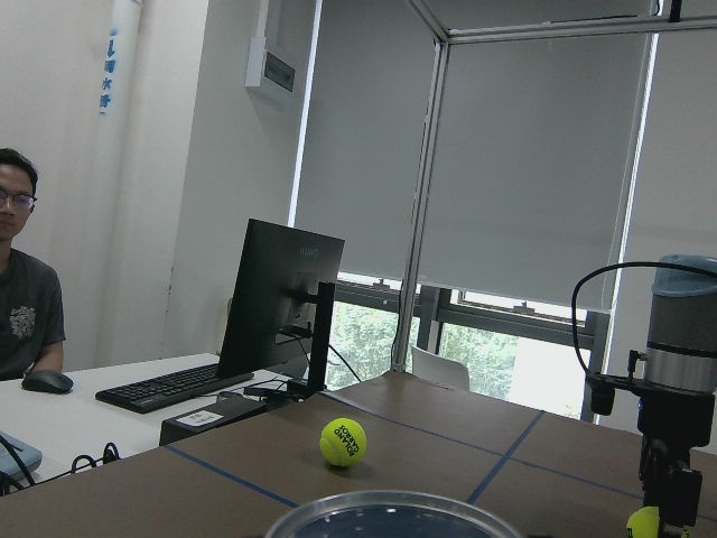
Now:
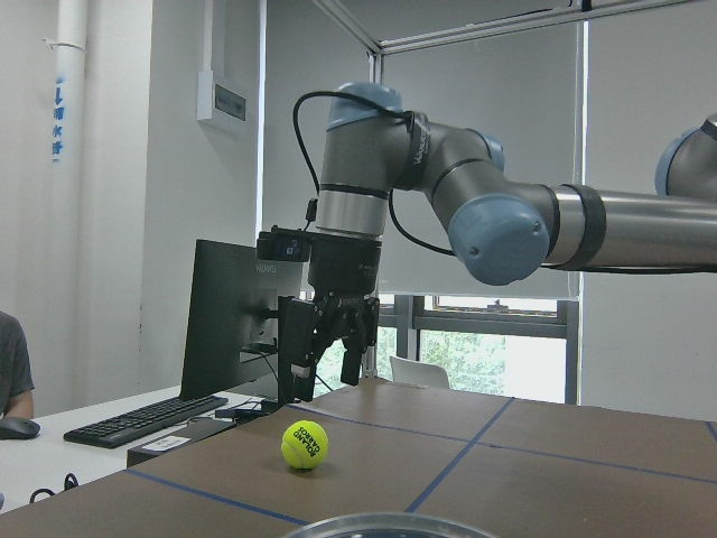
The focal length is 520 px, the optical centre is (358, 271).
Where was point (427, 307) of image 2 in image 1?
[453, 301]
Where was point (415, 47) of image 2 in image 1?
[485, 40]
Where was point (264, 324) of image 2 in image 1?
[301, 307]
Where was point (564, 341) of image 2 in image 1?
[588, 352]
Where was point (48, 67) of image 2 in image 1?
[103, 18]
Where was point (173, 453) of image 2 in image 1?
[210, 432]
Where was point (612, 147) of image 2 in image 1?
[667, 161]
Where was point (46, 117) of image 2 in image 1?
[97, 68]
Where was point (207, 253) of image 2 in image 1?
[257, 234]
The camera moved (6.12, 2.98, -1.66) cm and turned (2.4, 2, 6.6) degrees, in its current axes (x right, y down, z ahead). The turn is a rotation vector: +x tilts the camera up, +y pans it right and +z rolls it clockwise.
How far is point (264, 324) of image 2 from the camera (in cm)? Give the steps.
Match in image 1: (301, 307)
Lens distortion: small
Corrected for the turn = (301, 307) rotated by (-2.4, -2, -6.6) degrees = (288, 337)
Shift in x = 288 - 264 = 24 px
Pixels from centre = 288 - 358 = -70 px
Depth = (focal length * move right - pixels from centre * move ahead) / shift = (520 * 6.12 - (-70) * (-1.66)) / 24 = (3182.4 - 116.2) / 24 = 3066.2 / 24 = 127.8 cm
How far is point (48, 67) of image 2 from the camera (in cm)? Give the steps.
Match in image 1: (103, 18)
Lens distortion: small
Corrected for the turn = (103, 18) rotated by (-2.4, -2, -6.6) degrees = (59, 72)
Shift in x = 59 - 48 = 11 px
Pixels from centre = 59 - 358 = -299 px
Depth = (focal length * move right - pixels from centre * move ahead) / shift = (520 * 6.12 - (-299) * (-1.66)) / 11 = (3182.4 - 496.34) / 11 = 2686.06 / 11 = 244.2 cm
